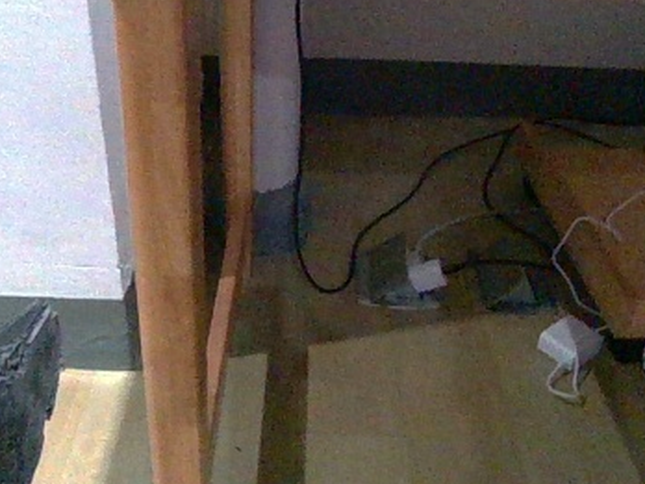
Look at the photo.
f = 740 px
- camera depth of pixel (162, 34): 354mm
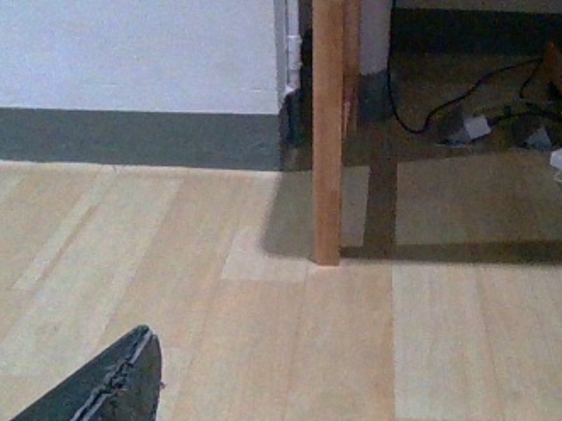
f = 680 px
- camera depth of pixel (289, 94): 1243mm
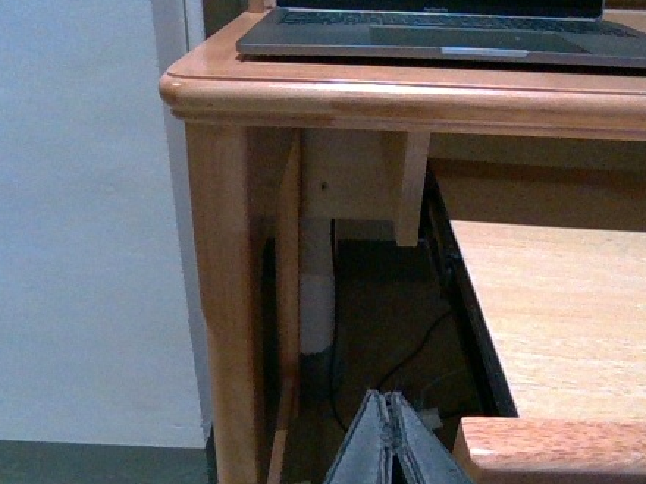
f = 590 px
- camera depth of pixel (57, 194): 685mm
